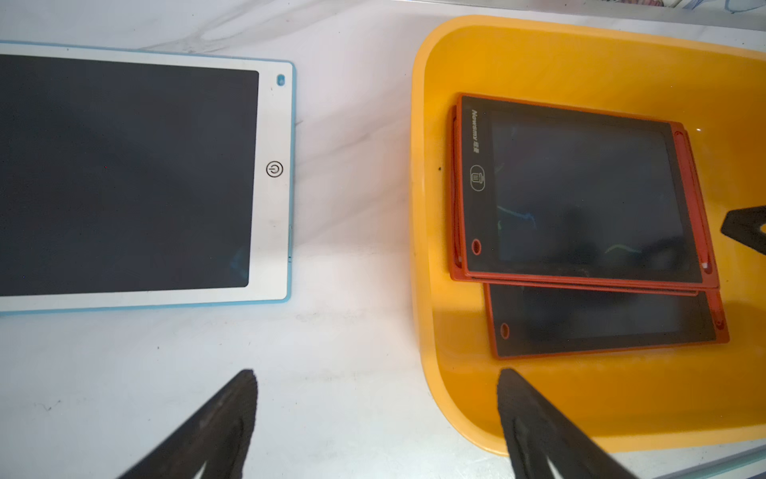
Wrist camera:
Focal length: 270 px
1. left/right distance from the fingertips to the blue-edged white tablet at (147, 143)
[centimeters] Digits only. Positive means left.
+17.5
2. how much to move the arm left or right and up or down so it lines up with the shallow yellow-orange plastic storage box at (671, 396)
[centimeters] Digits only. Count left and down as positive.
[-21.2, +9.9]
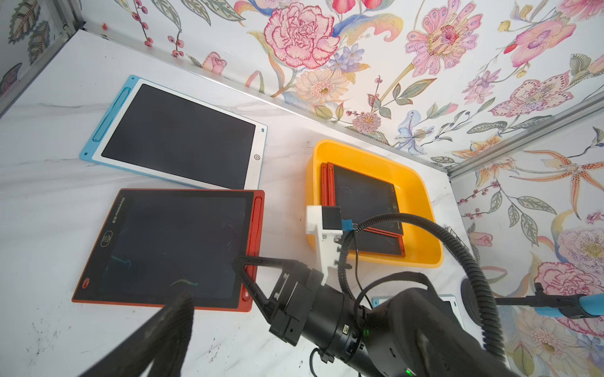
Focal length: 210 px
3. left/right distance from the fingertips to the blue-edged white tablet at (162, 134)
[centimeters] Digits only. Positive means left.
+25.6
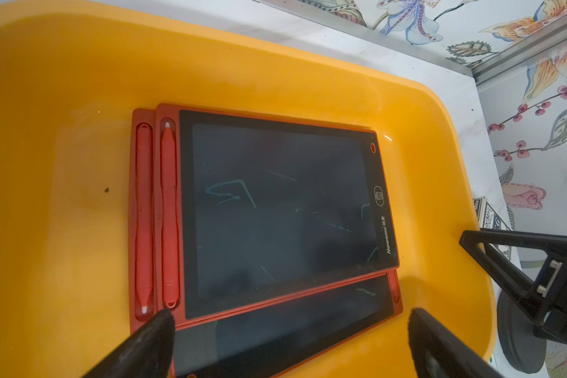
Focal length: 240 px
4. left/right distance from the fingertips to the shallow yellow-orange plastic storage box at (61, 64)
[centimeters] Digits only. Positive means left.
+12.3
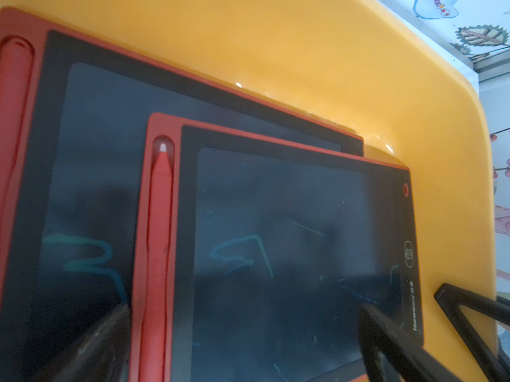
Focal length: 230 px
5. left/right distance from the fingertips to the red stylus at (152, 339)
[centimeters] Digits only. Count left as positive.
+4.0
